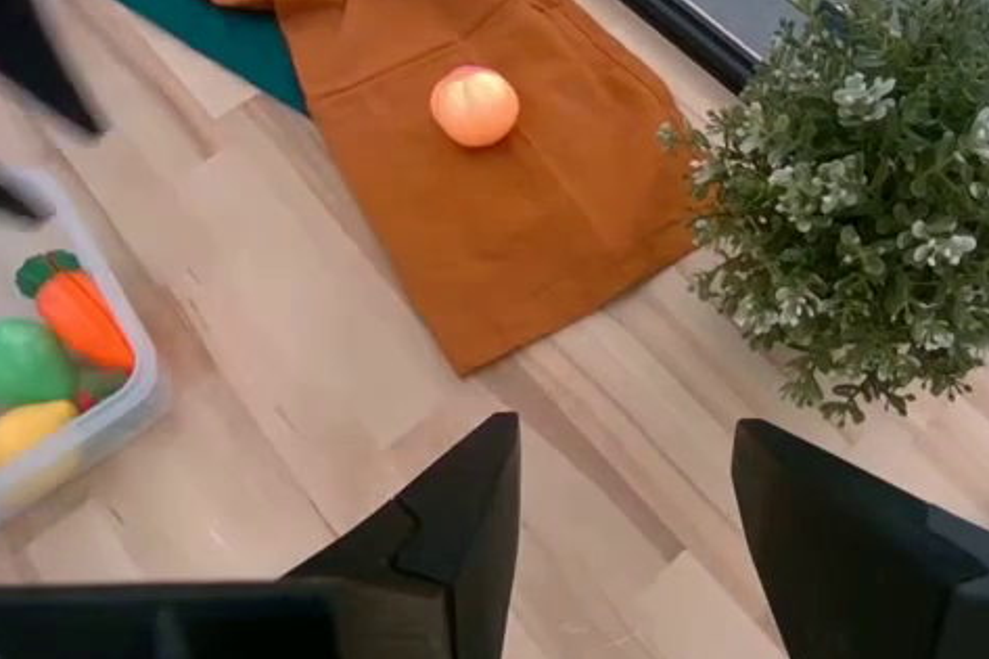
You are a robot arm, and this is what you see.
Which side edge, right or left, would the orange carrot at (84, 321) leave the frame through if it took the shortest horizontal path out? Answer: left
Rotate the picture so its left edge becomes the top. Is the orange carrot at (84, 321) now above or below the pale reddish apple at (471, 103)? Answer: above
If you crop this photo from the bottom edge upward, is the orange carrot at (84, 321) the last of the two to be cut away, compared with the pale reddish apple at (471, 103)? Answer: no
